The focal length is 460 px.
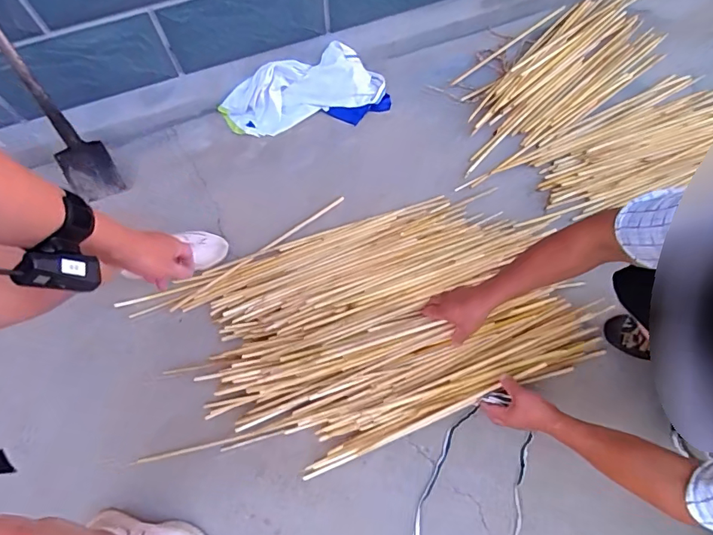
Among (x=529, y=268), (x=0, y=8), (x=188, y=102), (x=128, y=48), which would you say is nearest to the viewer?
(x=529, y=268)

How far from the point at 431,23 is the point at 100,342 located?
1.205 meters

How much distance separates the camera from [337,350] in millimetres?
969

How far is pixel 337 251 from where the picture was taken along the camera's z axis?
3.528ft

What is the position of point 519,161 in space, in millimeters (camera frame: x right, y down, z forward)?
(427, -278, 1196)

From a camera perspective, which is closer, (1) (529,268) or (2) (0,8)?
(1) (529,268)

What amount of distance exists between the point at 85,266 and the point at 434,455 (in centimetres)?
77.1

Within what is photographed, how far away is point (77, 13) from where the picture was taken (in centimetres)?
98.7

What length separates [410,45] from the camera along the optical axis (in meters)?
1.298

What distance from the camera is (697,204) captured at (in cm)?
128.9

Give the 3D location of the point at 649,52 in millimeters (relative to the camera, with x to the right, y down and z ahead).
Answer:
(849, -624, 1323)

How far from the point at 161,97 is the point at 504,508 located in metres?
1.277

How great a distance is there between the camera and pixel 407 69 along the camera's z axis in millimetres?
1291

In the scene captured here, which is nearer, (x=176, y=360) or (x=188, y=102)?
(x=176, y=360)

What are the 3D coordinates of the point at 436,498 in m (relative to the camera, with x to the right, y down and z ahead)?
(0.162, 0.469, 0.924)

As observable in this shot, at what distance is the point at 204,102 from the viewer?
1.237 meters

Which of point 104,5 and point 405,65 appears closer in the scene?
point 104,5

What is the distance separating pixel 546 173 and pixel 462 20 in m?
0.536

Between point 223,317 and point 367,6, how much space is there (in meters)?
0.887

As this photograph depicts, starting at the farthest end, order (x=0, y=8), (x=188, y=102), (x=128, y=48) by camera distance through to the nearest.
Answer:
(x=188, y=102)
(x=128, y=48)
(x=0, y=8)

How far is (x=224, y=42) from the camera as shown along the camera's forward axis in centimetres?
118.2

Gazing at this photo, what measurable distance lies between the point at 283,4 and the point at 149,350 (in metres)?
0.895

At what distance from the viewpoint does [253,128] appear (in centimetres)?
125.3
